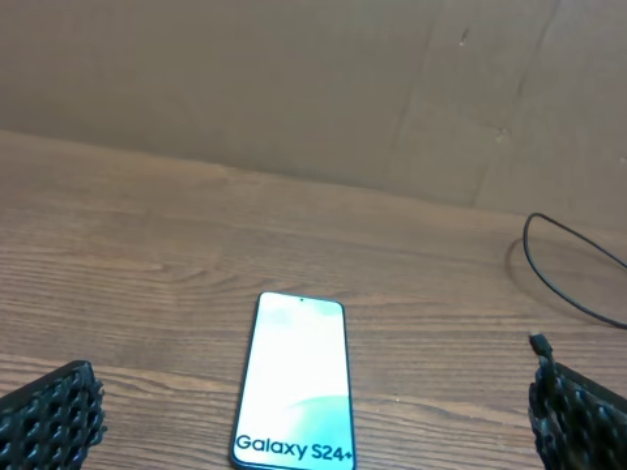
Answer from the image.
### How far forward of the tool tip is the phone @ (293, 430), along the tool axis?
roughly 4.4 in

